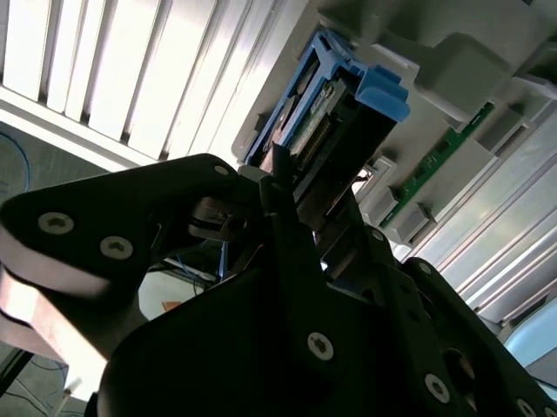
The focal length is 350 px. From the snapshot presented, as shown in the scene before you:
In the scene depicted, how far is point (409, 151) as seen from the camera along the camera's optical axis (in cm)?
30.5

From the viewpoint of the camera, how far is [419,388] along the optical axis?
65 millimetres

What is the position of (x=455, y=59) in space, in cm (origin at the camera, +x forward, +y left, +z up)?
(14.2, -7.4, 6.1)

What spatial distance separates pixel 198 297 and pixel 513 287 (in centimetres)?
42.8

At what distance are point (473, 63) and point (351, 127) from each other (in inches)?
2.49

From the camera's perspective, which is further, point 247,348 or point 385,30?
point 385,30

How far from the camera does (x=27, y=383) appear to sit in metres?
2.119

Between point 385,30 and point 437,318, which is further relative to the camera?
point 385,30

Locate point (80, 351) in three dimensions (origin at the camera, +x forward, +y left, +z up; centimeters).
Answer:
(6.3, 3.7, -2.7)

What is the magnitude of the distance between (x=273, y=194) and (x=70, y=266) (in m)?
0.062

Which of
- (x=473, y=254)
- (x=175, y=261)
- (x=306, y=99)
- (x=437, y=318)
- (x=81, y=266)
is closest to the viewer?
(x=81, y=266)

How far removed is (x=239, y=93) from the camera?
298mm

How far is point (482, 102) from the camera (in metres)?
0.151

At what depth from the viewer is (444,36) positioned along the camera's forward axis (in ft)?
0.847

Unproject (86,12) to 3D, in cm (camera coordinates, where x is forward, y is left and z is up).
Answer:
(27.4, 15.3, 15.6)

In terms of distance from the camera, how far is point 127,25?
10.88 inches

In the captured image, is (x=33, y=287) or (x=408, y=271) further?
(x=408, y=271)

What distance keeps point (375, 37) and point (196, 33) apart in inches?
5.58

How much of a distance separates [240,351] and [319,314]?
0.018 m

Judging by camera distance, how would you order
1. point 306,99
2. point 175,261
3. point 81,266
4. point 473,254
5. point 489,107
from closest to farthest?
point 81,266, point 306,99, point 489,107, point 473,254, point 175,261

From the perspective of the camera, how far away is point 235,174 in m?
0.112

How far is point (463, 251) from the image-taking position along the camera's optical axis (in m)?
0.364

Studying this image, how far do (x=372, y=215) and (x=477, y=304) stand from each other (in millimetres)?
194
